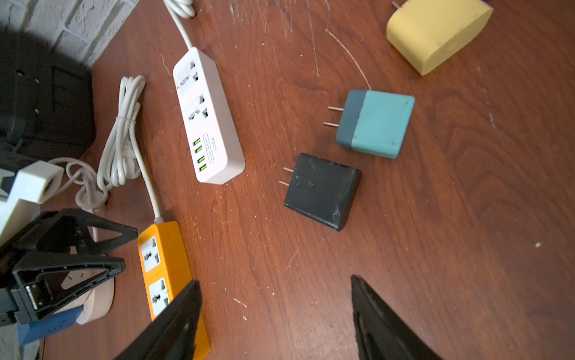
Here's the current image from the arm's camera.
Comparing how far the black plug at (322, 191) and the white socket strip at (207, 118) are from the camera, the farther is the white socket strip.
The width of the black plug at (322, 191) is 5.1 cm.
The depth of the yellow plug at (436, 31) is 13.1 cm.
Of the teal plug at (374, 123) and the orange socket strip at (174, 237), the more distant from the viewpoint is the orange socket strip.
